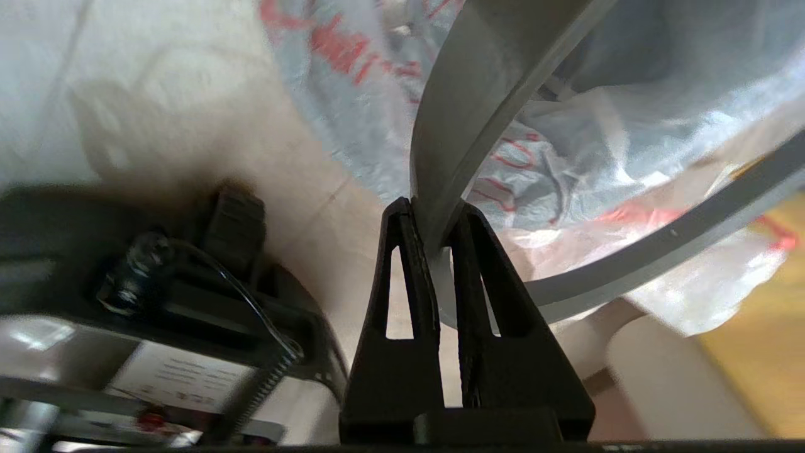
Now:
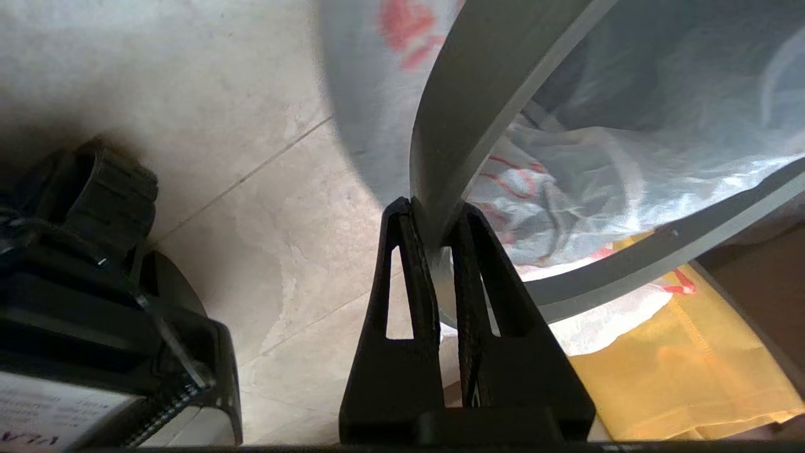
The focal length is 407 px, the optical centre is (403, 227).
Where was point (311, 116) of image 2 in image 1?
[376, 132]
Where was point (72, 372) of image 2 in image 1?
[209, 348]
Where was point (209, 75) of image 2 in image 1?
[289, 116]
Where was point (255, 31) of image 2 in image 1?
[316, 73]
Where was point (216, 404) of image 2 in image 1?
[316, 377]
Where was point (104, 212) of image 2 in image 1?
[228, 234]
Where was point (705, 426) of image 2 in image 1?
out of view
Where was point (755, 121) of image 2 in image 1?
[746, 46]
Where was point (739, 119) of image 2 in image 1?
[729, 48]
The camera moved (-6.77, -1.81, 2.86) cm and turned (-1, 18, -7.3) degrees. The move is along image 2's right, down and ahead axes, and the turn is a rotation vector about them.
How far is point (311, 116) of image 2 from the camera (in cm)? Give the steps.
In image 1: (376, 132)
Lens distortion: small
With the camera's turn undone = (376, 132) rotated by (1, -18, 7.3) degrees = (254, 106)
Shift in x = 254 − 311 = -57 px
Pixels from centre = 254 − 403 = -149 px
Depth = (focal length × move right − pixels from centre × move ahead) / shift = (407 × (-6.77) − (-149) × 2.86) / (-57) = (-2755.39 − (-426.14)) / (-57) = -2329.25 / (-57) = 40.9 cm
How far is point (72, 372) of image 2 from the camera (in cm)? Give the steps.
In image 1: (209, 348)
Lens distortion: small
With the camera's turn undone = (209, 348) rotated by (1, -18, 7.3) degrees = (0, 328)
Shift in x = 0 − 72 = -72 px
Pixels from centre = 0 − 403 = -403 px
Depth = (focal length × move right − pixels from centre × move ahead) / shift = (407 × (-6.77) − (-403) × 2.86) / (-72) = (-2755.39 − (-1152.58)) / (-72) = -1602.81 / (-72) = 22.3 cm
